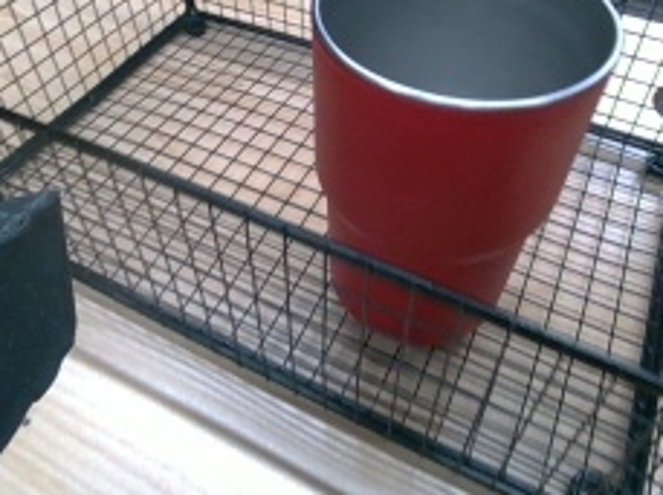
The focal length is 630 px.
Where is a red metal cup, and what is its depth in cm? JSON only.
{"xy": [455, 134], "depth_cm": 15.1}
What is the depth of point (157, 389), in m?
0.25
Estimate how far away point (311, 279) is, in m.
0.28
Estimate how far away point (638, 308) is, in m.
0.27
